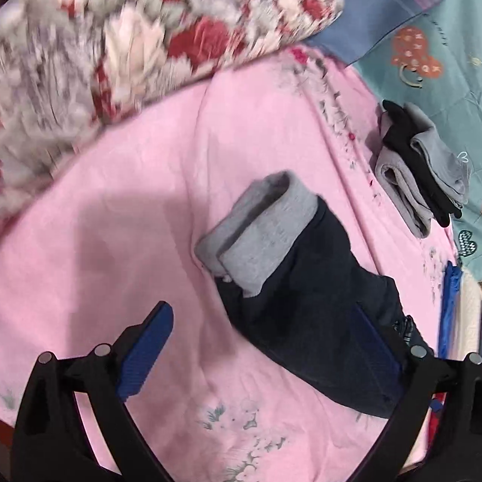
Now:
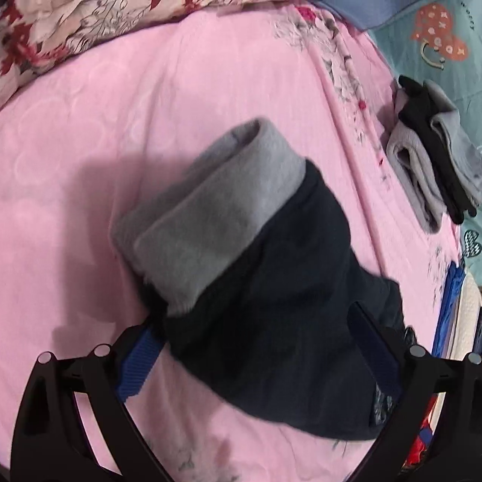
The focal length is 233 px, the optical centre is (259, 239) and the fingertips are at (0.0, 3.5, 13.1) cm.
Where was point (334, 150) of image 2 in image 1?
[332, 180]
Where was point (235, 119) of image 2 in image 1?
[261, 165]
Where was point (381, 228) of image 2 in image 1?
[376, 237]
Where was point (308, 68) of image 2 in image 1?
[307, 113]
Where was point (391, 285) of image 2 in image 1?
[387, 280]
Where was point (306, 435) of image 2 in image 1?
[335, 404]
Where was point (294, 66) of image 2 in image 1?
[296, 113]
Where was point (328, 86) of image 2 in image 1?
[324, 126]
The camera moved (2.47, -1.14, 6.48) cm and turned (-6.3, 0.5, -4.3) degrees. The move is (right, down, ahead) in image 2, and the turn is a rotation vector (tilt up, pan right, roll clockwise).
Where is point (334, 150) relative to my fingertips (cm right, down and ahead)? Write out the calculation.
In image 1: (332, 180)
Lens distortion: too large to triangulate
Depth ≈ 22.7 cm
Right of the camera ≈ 8.0 cm
Down from the camera ≈ -9.5 cm
Offset = (right, down, depth) - fingertips = (8.0, -9.5, 22.7) - (0.0, 3.5, 13.1) = (8.0, -13.0, 9.6) cm
Between the fingers? no
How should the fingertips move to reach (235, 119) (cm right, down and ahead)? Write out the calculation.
In image 1: (261, 165)
Lens distortion: too large to triangulate
Depth ≈ 15.6 cm
Right of the camera ≈ -1.8 cm
Down from the camera ≈ -8.9 cm
Offset = (right, down, depth) - fingertips = (-1.8, -8.9, 15.6) - (0.0, 3.5, 13.1) = (-1.8, -12.4, 2.5) cm
Between the fingers? no
